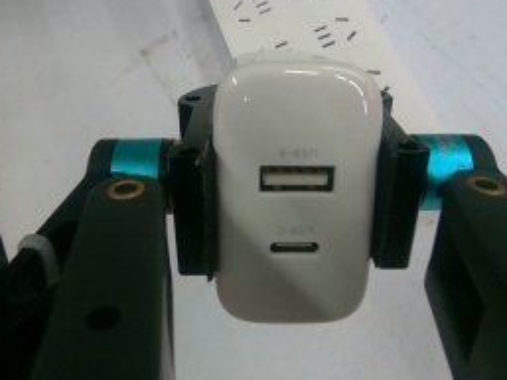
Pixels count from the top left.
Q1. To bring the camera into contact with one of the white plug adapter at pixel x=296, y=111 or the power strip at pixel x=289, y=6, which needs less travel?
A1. The white plug adapter

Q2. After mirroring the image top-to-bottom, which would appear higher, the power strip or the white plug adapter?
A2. The white plug adapter

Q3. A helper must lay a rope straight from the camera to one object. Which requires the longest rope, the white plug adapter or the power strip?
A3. The power strip

